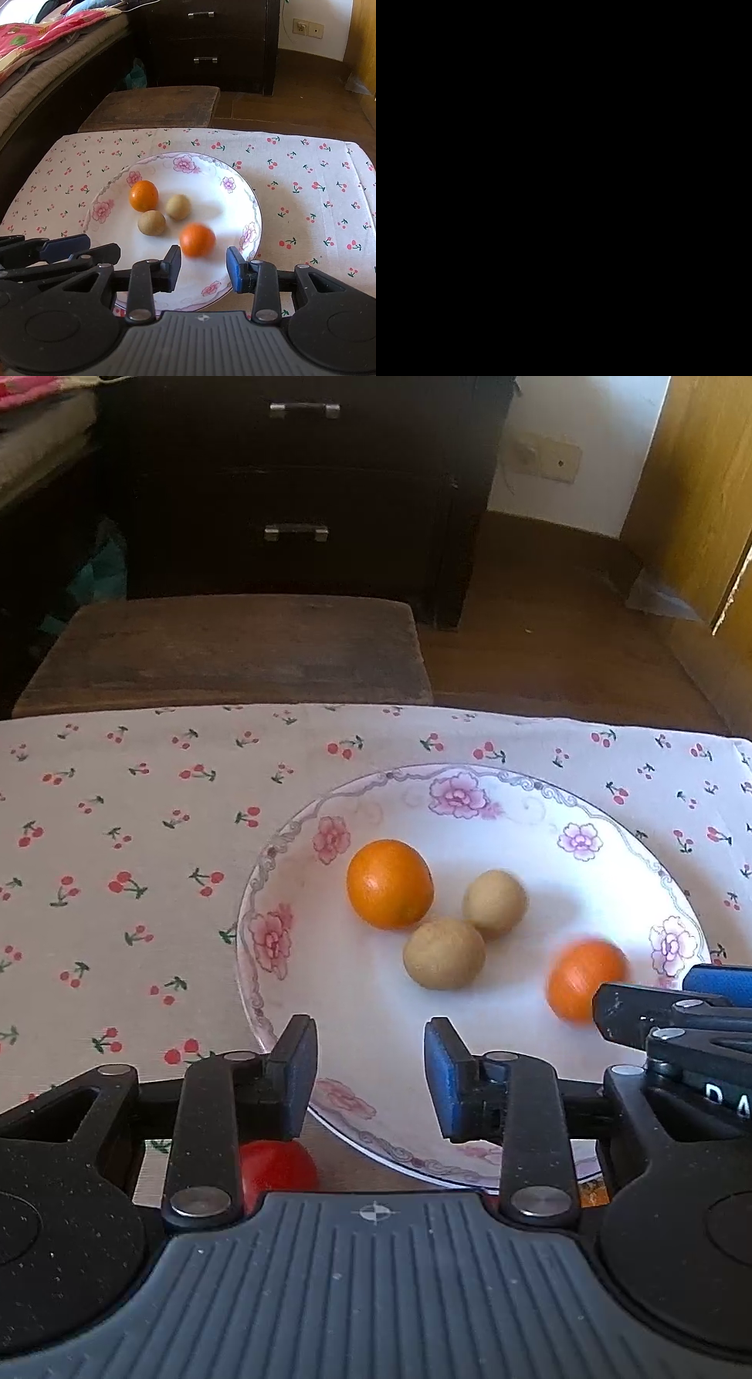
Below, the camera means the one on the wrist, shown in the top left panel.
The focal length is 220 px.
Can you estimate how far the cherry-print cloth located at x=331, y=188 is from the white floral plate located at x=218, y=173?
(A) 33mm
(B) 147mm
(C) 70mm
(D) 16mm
(B)
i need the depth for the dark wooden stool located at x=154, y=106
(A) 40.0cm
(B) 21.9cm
(A)
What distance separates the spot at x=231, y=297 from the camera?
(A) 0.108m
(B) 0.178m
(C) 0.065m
(B)
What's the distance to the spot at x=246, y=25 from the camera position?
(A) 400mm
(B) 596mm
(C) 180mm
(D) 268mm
(B)
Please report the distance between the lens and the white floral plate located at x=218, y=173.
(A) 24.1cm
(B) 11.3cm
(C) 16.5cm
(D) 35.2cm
(A)
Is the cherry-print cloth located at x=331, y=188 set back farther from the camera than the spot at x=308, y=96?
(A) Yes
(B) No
(B)
